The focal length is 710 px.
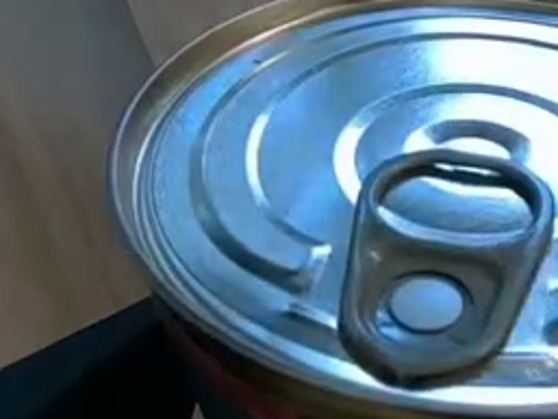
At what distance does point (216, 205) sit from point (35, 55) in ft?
0.53

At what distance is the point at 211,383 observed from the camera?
0.08m

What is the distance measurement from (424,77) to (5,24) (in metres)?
0.18

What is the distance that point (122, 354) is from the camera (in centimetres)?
8.6

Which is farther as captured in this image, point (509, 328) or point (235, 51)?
point (235, 51)

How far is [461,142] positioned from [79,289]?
13.0 centimetres

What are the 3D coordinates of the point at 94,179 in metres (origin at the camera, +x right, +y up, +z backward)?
(-0.048, 0.008, -0.202)

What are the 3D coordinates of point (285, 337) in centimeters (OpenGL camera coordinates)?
(0.1, -1.2, -6.9)

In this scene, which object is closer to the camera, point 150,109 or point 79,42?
point 150,109

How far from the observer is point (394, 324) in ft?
0.22

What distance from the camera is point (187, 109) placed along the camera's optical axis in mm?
89

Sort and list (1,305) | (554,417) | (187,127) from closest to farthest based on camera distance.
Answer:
1. (554,417)
2. (187,127)
3. (1,305)

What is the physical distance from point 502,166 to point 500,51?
0.068 ft

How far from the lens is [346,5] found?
0.10 meters

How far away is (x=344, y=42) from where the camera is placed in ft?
0.31

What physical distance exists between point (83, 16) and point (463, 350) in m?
0.20

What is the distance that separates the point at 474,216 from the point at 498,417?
2.4cm

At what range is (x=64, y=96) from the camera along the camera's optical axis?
0.22 meters

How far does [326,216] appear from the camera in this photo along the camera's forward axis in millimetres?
78

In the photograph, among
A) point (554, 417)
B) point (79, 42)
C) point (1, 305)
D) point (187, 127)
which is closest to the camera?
point (554, 417)

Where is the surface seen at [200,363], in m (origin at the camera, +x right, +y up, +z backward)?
(-0.008, -0.016, -0.076)

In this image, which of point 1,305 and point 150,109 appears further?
point 1,305

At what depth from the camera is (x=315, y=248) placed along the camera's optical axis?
7.6 centimetres
